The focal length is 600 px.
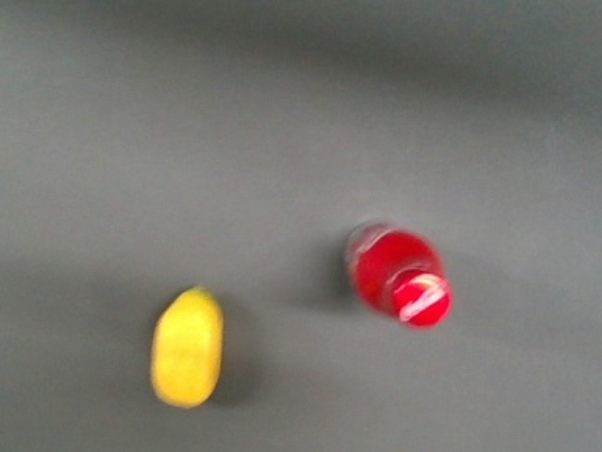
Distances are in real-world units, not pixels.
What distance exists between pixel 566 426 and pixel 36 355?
422mm

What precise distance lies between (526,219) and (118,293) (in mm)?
315

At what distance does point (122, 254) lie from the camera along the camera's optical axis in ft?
1.493

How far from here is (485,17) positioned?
17.75 inches

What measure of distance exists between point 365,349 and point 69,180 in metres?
0.259

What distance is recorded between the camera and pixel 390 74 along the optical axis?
45.2 centimetres

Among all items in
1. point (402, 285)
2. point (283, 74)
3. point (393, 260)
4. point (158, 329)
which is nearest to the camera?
point (402, 285)

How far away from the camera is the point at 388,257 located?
32.7 centimetres

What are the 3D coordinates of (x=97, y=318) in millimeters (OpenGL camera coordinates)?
(-158, -72, -457)

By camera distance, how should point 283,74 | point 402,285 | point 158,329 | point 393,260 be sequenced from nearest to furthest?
point 402,285 < point 393,260 < point 158,329 < point 283,74

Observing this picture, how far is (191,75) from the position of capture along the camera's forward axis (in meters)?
0.449

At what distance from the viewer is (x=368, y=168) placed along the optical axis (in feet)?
1.493

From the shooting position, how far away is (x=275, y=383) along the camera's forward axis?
18.22 inches

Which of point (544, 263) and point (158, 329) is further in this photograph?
point (544, 263)

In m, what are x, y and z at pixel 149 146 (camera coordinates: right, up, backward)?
(-0.113, 0.059, -0.451)

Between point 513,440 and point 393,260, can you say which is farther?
point 513,440

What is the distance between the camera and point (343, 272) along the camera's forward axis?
0.459 m

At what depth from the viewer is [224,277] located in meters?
0.457

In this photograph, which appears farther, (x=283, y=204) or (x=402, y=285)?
(x=283, y=204)

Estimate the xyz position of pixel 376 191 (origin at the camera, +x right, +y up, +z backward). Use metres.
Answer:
(0.056, 0.025, -0.456)

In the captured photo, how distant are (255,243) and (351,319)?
0.094m

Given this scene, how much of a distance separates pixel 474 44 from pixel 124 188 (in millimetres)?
277

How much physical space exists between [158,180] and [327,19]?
17.0 centimetres
